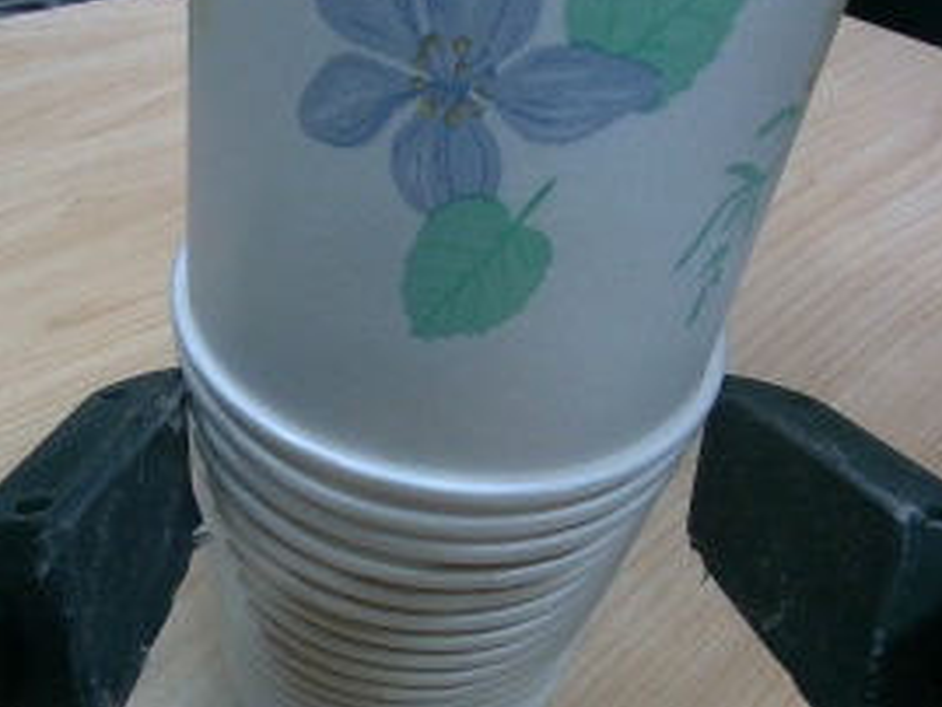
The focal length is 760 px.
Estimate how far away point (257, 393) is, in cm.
6.9
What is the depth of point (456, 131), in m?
0.047
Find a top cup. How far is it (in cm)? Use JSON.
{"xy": [492, 148], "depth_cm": 4.7}
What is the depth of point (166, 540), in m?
0.086
